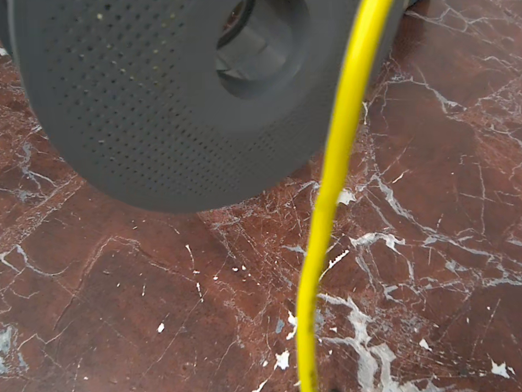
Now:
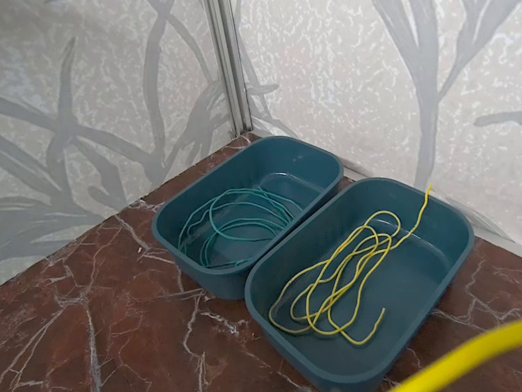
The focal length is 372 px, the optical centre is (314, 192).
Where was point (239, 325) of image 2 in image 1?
hidden
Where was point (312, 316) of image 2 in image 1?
hidden
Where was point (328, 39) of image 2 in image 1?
out of view
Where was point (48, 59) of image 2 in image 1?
out of view
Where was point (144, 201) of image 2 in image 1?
out of view
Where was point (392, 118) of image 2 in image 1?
out of view
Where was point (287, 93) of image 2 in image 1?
out of view
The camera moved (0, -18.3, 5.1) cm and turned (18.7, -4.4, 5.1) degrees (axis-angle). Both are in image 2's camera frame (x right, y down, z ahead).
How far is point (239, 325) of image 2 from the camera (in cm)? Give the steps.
Same point in image 1: hidden, so can't triangulate
Estimated depth: about 41.9 cm
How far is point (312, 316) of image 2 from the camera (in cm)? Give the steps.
Same point in image 1: hidden, so can't triangulate
Estimated depth: about 41.0 cm
